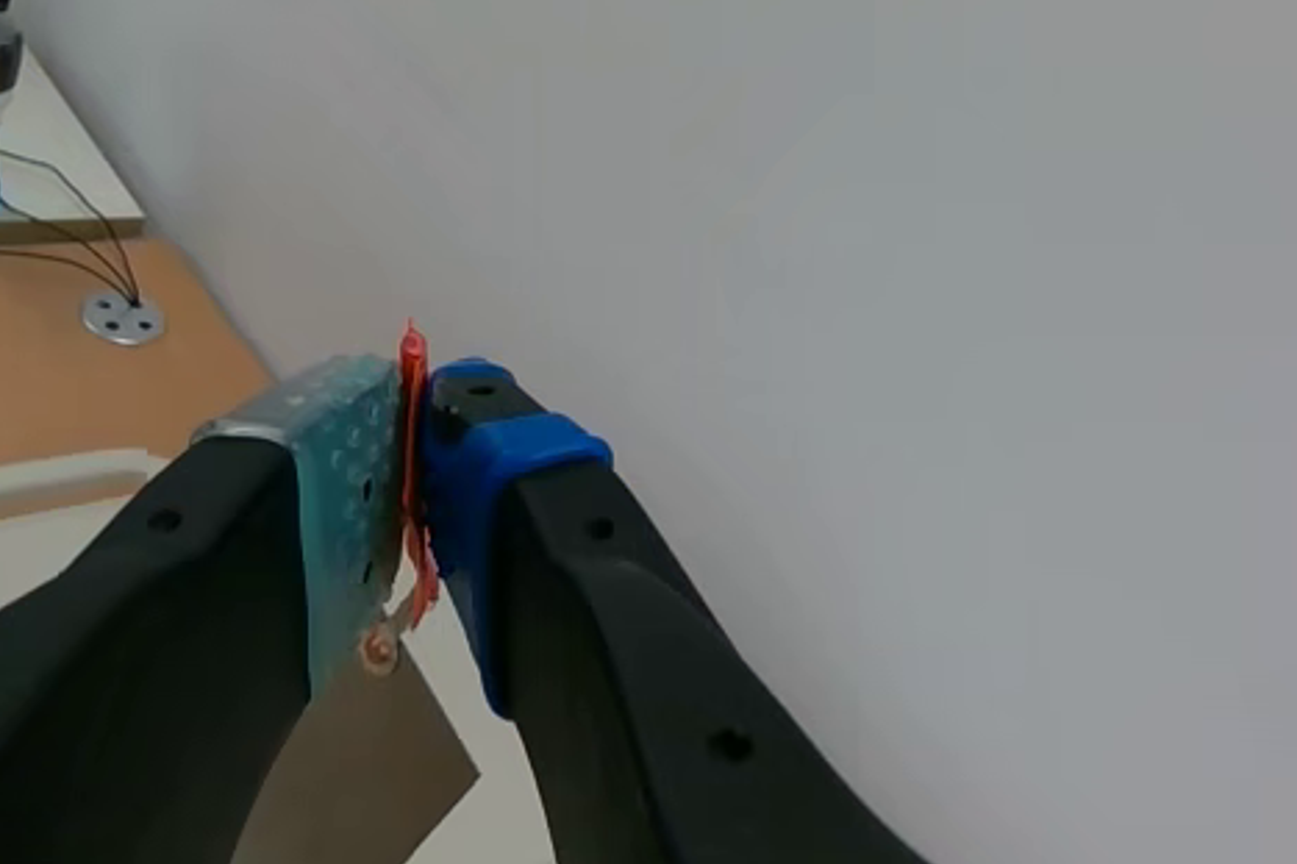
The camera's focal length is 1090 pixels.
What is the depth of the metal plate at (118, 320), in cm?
96.7
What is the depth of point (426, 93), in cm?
81.4
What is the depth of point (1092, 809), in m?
0.543
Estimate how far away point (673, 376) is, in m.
0.693
